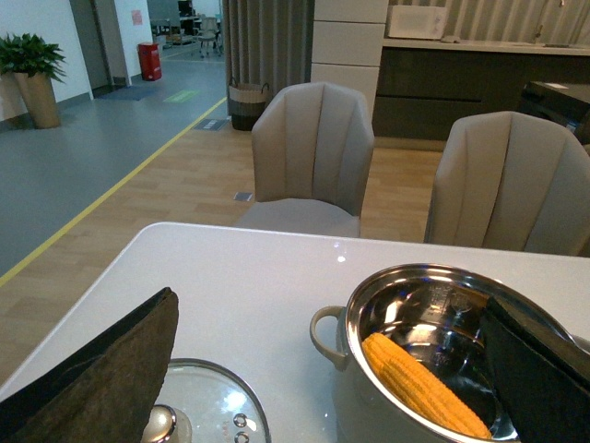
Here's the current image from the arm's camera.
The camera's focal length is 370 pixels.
If I drew a straight line from the pot located at (369, 406) to the surface at (340, 353), how long would it be (centimeters)?
Answer: 6.0cm
depth of the pot located at (369, 406)
I need it in centimeters.
Answer: 34.2cm
Out of the surface at (161, 304) and the surface at (334, 228), which is closer in?
Answer: the surface at (161, 304)
